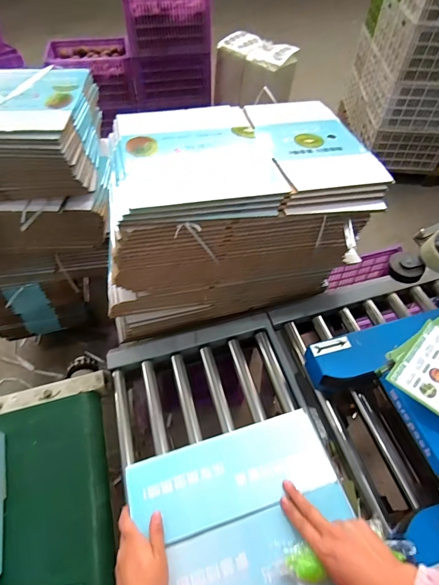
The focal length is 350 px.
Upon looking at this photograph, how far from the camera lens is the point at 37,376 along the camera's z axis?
4.902ft

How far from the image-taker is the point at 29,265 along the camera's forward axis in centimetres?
112.4

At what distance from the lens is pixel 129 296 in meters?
0.77

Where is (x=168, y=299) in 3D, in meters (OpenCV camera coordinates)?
(-0.116, 0.017, 0.798)

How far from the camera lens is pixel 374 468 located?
2.649 feet

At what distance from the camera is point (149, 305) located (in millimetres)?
799

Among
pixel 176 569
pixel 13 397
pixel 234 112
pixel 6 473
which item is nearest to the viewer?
pixel 176 569

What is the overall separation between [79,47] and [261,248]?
6.375 ft

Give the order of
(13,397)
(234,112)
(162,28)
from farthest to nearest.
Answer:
(162,28)
(234,112)
(13,397)

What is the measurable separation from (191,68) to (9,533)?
2.16m

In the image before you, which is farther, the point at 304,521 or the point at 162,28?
the point at 162,28

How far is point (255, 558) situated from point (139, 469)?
0.20 metres

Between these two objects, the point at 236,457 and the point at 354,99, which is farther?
the point at 354,99

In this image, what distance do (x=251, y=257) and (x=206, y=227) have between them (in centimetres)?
13.5

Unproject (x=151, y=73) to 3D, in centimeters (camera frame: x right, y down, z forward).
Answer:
(-38.1, -123.3, 196.4)

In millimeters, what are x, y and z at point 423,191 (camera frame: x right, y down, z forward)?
(1284, -638, 2199)

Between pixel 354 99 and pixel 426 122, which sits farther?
pixel 354 99

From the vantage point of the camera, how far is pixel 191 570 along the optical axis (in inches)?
17.77

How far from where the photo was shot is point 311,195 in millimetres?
658

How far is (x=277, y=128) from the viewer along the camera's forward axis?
2.583ft

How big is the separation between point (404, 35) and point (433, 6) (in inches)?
6.62

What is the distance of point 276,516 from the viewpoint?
48.0 centimetres

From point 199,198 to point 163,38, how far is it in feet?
5.51
